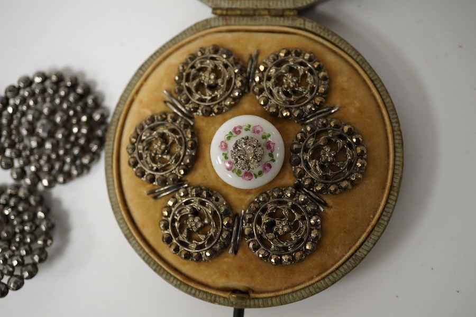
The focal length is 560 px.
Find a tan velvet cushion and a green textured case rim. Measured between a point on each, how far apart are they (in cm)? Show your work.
Tan velvet cushion: pixel (340, 208), depth ≈ 18.8 cm
Green textured case rim: pixel (374, 232), depth ≈ 18.7 cm
Gap across the image ≈ 1.3 cm
Depth gap = 18.8 - 18.7 = 0.1 cm
Straight-line distance = sqrt(gap across the image^2 + depth gap^2) = sqrt(1.3^2 + 0.1^2) = 1.3 cm
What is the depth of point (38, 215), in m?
0.224
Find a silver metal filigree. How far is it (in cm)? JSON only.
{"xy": [282, 225], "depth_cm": 18.7}
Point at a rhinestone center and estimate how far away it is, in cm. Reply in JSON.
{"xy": [247, 153], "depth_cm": 18.4}
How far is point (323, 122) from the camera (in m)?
0.189
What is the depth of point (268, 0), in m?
0.199
